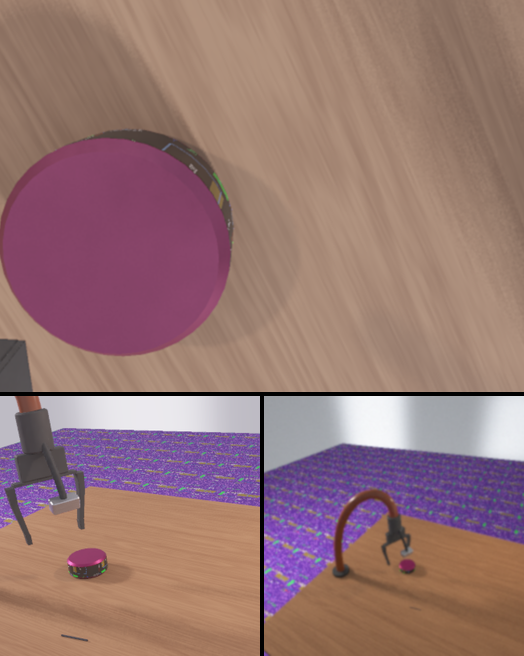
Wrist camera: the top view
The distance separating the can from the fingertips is nine centimetres.
